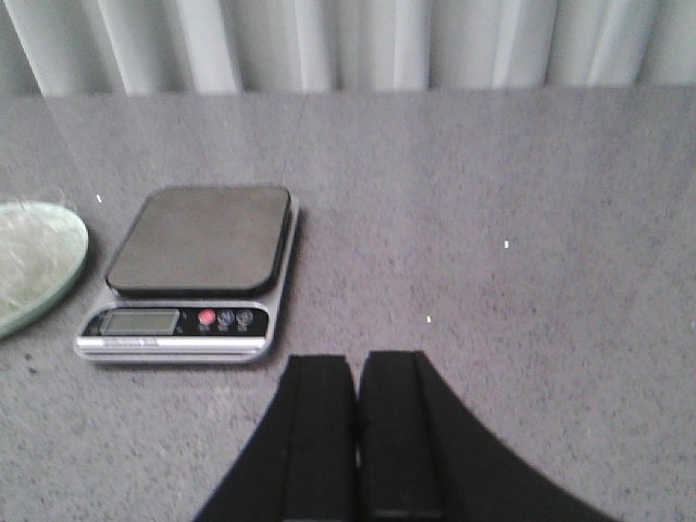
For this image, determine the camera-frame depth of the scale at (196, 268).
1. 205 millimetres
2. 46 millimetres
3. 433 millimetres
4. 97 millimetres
3.
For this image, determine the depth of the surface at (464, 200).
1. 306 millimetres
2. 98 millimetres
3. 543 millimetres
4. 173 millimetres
3.
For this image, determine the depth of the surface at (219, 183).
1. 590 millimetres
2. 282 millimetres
1.
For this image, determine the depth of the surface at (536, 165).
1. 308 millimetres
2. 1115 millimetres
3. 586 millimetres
3.
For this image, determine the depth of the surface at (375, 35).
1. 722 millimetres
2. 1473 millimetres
1.
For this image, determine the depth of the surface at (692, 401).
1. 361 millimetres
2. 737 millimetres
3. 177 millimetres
1.
